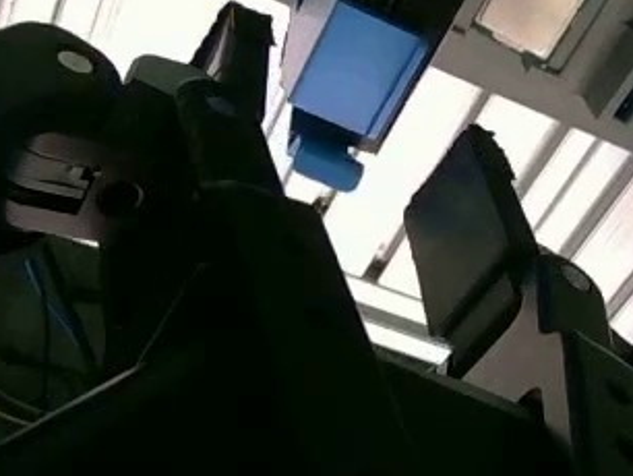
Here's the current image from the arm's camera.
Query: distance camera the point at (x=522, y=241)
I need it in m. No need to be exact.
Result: around 0.13 m
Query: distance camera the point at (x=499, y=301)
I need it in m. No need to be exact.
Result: around 0.12 m
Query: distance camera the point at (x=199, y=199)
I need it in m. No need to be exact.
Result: around 0.09 m
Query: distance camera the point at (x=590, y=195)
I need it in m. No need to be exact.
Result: around 0.38 m
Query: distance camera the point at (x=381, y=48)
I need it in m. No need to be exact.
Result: around 0.17 m
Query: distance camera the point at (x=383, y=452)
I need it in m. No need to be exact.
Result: around 0.07 m
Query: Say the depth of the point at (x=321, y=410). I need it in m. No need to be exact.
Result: around 0.07 m
